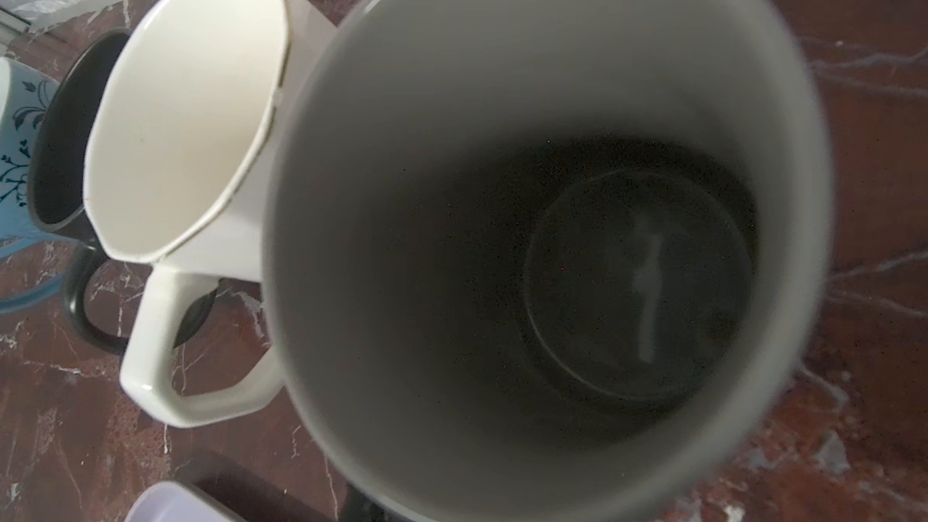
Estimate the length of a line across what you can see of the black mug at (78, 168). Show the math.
Actual span ~ 11.1 cm
Endpoints: (77, 331), (79, 57)
Span in the image = sqrt((79 - 77)**2 + (331 - 57)**2) = 274 px
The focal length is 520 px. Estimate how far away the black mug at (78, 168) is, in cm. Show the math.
Distance from the camera = focal length * actual span / span in the image = 520 * 11.1 / 274 = 21.1 cm
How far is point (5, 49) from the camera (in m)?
0.675
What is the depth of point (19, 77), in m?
0.255
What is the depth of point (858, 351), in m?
0.136
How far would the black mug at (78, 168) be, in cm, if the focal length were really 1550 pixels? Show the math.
Distance from the camera = focal length * actual span / span in the image = 1550 * 11.1 / 274 = 62.8 cm
